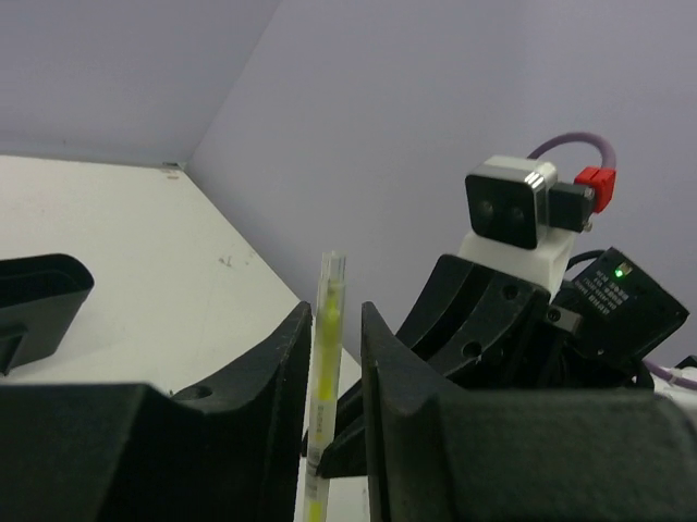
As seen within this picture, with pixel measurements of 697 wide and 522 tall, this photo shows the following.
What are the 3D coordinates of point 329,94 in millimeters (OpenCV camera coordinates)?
(-48, -316, 786)

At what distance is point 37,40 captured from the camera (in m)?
0.553

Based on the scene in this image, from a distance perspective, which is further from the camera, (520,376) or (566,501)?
(520,376)

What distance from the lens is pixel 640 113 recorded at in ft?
1.941

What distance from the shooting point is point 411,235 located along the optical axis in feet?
2.455

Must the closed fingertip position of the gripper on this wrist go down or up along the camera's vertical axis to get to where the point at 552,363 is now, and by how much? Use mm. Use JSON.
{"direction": "down", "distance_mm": 23}

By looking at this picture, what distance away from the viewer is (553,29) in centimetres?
62.6

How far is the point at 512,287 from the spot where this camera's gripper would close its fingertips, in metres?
0.097

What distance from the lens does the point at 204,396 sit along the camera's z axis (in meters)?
0.074

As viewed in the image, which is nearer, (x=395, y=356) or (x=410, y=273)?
(x=395, y=356)

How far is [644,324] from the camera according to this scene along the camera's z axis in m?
0.242

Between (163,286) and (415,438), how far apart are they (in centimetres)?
62.0

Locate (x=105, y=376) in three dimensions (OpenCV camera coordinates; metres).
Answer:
(-0.264, 0.119, 0.444)

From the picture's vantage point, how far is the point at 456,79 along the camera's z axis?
2.268ft

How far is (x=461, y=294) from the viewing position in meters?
0.212

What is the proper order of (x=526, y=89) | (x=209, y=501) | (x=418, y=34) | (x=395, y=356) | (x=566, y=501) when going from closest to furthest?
(x=566, y=501) → (x=209, y=501) → (x=395, y=356) → (x=526, y=89) → (x=418, y=34)

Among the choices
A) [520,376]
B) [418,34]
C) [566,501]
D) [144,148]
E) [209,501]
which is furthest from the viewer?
[144,148]

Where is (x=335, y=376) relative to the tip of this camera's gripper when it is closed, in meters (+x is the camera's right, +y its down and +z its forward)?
(0.001, 0.017, 0.009)

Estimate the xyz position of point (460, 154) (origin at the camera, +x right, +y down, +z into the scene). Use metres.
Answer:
(0.173, -0.181, 0.701)

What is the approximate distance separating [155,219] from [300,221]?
261 millimetres

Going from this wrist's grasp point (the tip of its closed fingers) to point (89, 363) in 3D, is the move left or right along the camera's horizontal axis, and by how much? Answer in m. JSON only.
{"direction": "left", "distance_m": 0.272}

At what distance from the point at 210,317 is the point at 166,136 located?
43.2 centimetres

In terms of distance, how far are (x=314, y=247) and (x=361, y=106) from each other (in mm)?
276

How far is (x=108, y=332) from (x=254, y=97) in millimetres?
561

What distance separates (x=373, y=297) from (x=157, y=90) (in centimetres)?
53.4

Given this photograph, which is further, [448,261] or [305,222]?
[305,222]

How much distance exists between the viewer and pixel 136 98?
724 millimetres
